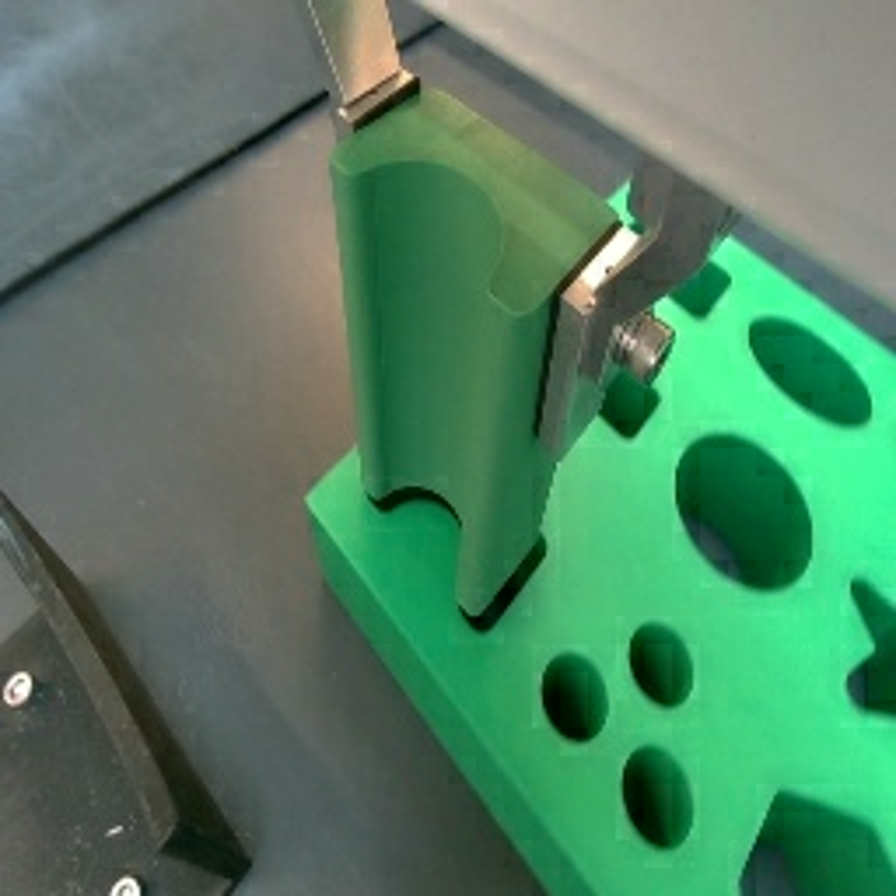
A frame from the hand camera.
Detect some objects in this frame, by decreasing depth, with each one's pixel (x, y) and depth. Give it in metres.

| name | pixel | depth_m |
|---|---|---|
| black plastic part | [96, 789] | 0.197 |
| green board with holes | [691, 691] | 0.179 |

